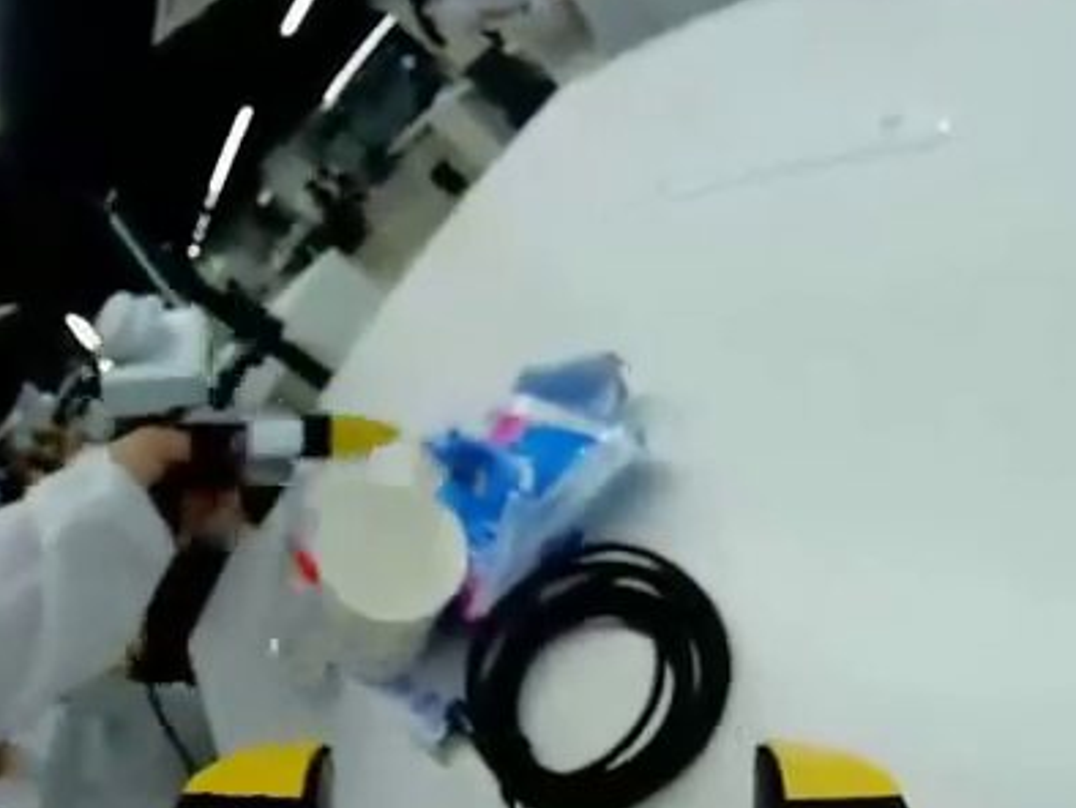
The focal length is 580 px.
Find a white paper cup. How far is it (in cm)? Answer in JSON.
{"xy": [391, 550], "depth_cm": 24.1}
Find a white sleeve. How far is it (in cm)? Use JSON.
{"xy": [88, 550], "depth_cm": 23.7}
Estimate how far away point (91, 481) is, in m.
0.242
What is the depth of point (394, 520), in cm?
25.3
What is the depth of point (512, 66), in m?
2.793
